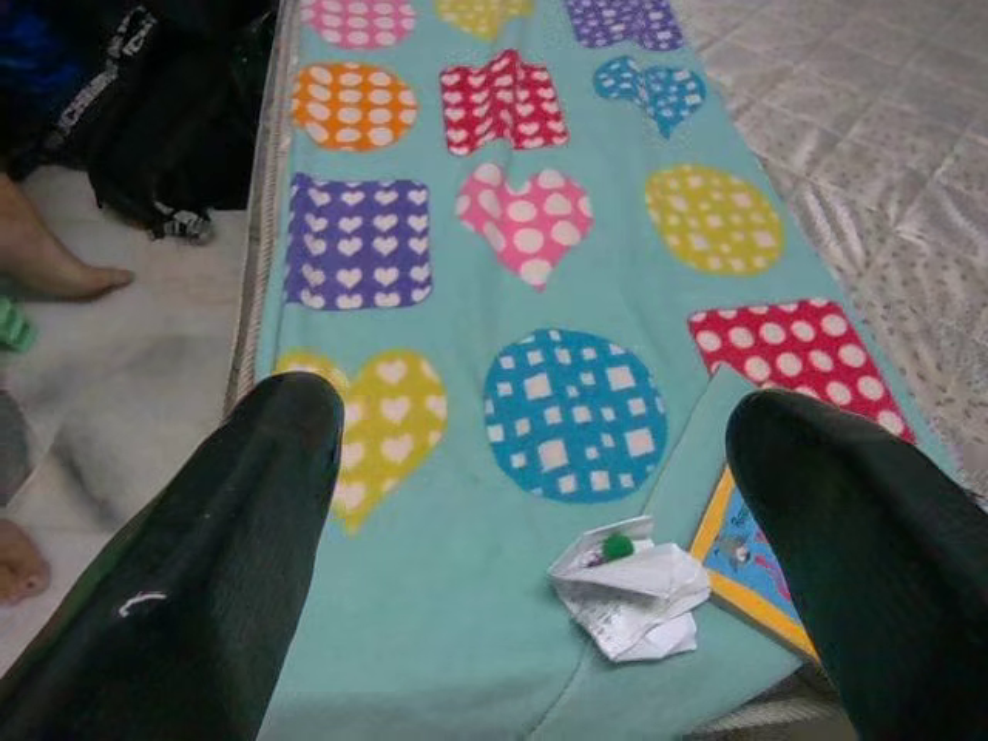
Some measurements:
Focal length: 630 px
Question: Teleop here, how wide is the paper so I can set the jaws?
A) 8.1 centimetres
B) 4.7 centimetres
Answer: A

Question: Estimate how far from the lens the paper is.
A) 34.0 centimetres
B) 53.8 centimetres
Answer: A

